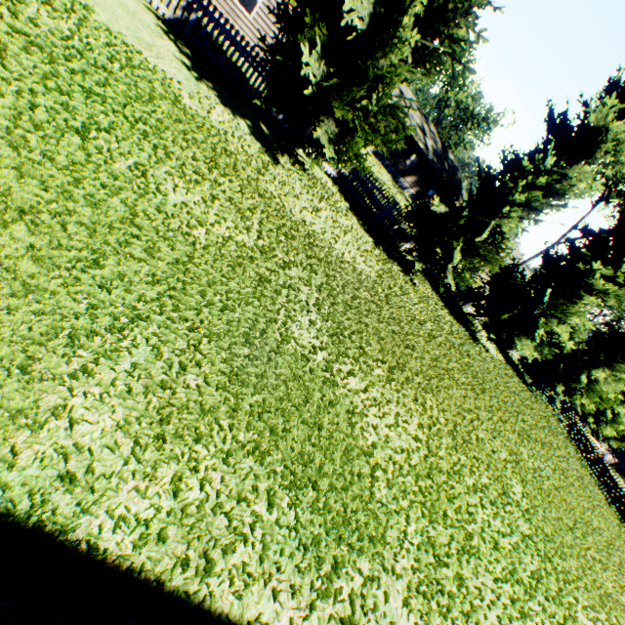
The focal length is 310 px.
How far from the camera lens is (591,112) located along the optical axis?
9.83m

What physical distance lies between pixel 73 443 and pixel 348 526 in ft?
10.4

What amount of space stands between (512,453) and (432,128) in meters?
37.9

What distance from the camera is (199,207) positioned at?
5.36m

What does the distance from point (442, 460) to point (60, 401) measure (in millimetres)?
6862

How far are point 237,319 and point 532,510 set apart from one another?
10.4 m

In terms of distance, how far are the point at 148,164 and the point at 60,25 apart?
303cm

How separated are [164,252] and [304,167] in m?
8.82

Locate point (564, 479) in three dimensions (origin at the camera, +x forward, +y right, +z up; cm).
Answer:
(1482, 1197, -790)

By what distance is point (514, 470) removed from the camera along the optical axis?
9.98m

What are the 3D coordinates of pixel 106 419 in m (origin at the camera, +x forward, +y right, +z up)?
(2.69, -1.77, -0.92)

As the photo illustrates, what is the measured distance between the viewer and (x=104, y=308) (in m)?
3.19

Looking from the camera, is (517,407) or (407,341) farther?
(517,407)

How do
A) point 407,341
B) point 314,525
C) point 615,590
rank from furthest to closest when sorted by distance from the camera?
point 615,590
point 407,341
point 314,525

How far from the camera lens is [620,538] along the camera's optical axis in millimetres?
16469

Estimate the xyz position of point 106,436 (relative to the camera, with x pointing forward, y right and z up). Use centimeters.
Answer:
(262, -173, -104)

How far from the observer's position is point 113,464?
2.53 m

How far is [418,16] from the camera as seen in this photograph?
807 centimetres

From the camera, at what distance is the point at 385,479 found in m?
4.99

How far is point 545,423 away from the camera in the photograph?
1936cm

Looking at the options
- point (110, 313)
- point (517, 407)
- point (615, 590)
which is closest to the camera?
point (110, 313)

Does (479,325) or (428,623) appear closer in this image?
(428,623)
